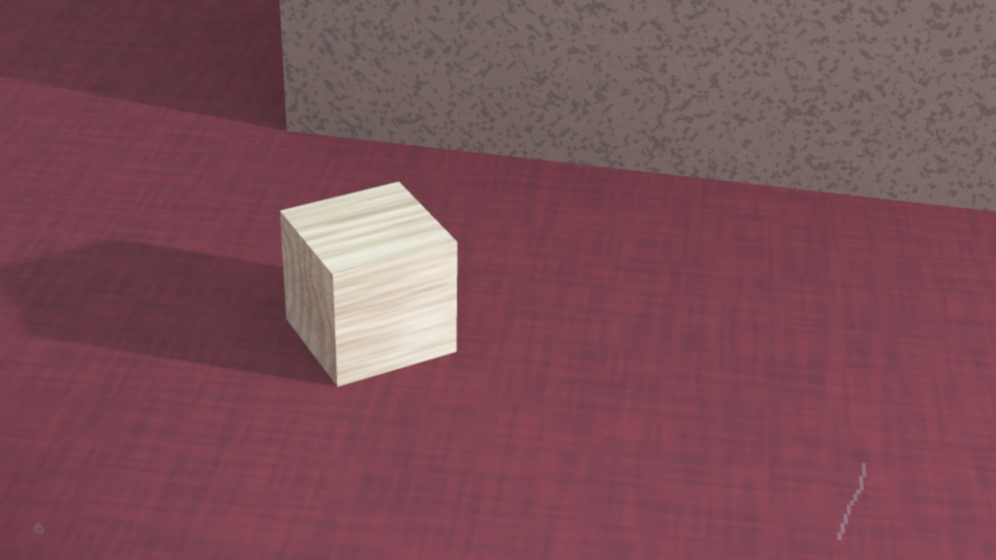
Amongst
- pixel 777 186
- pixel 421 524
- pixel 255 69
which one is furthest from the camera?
pixel 255 69

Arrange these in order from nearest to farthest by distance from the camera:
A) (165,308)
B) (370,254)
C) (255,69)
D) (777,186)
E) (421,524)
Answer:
(421,524)
(370,254)
(165,308)
(777,186)
(255,69)

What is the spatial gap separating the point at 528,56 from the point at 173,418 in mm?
127

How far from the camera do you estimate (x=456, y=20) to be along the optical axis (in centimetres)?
38.5

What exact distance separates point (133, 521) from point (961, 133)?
0.204 meters

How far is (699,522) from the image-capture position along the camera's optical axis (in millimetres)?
292

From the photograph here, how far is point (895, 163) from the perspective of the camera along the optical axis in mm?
383

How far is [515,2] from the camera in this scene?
14.96 inches

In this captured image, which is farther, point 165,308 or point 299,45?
point 299,45

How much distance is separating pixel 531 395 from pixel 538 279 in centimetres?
4.1

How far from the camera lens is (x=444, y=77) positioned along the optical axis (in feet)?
1.292

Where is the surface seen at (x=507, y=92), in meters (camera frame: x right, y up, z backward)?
(0.002, 0.044, -0.393)

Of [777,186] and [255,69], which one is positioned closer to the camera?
[777,186]

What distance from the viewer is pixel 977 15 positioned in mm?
361

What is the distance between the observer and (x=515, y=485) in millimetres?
300

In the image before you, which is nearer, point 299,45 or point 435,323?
point 435,323

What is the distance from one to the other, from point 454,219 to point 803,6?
3.57 inches

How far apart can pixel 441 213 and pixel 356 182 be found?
0.080ft

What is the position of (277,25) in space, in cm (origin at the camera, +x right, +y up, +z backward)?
(-6.1, 7.1, -46.2)

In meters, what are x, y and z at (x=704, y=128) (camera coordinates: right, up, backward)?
(0.048, 0.035, -0.388)

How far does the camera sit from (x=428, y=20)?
1.269ft

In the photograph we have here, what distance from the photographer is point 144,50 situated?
1.465 feet
